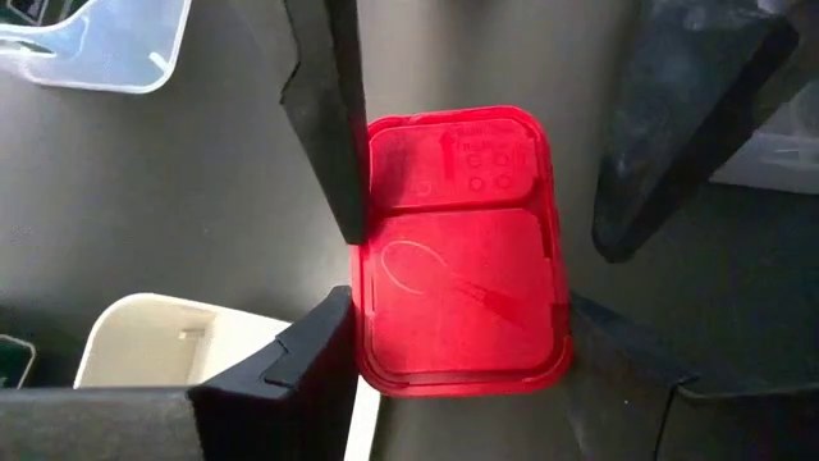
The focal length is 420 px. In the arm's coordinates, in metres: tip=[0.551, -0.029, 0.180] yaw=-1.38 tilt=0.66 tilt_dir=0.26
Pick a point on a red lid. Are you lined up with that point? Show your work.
Red lid: pixel (462, 290)
Where the gripper would land if lowered vertically: (451, 307)
Gap right in the image ~ 0.001 m
Gap up in the image ~ 0.002 m
Image right, in the arm's axes = (cos(yaw), sin(yaw)) = (cos(-1.38), sin(-1.38)) = (0.190, -0.982)
Image up, in the arm's axes = (-sin(yaw), cos(yaw)) = (0.982, 0.190)
Move = gap right * image right + gap up * image up = 0.001 * (0.190, -0.982) + 0.002 * (0.982, 0.190) = (0.002, -0.001) m
Target = tip + move = (0.551, -0.029) + (0.002, -0.001) = (0.553, -0.030) m
Length of the move = sqrt(0.002**2 + (-0.001)**2) = 0.002 m
Lined up (within 0.02 m)? 0.002 < 0.02, so yes
